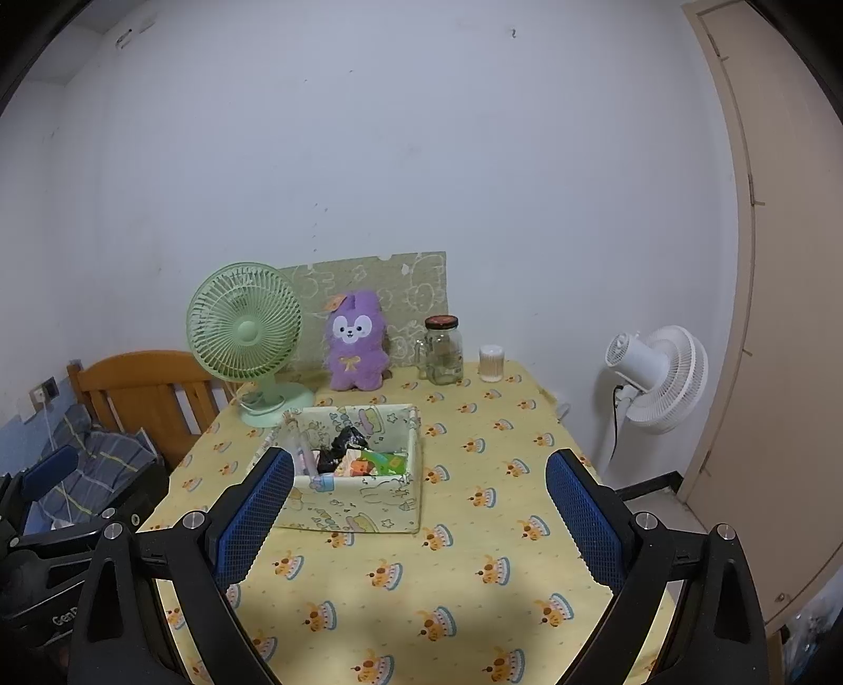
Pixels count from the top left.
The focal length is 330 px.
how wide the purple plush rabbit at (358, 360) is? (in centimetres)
The real-world width of the purple plush rabbit at (358, 360) is close to 12.3 centimetres.
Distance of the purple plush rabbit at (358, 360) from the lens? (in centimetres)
The estimated depth of the purple plush rabbit at (358, 360) from the camera is 68.9 centimetres.
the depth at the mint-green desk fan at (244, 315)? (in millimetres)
The camera sees the mint-green desk fan at (244, 315) at a depth of 477 millimetres.
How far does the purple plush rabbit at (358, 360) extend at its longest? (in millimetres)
Tip to tip, the purple plush rabbit at (358, 360) measures about 219 millimetres.
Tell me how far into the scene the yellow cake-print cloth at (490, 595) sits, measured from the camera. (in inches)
In camera coordinates, the yellow cake-print cloth at (490, 595) has a depth of 10.3 inches.
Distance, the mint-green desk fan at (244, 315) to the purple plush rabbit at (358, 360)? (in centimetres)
The Euclidean distance from the mint-green desk fan at (244, 315) to the purple plush rabbit at (358, 360) measures 27.5 centimetres.
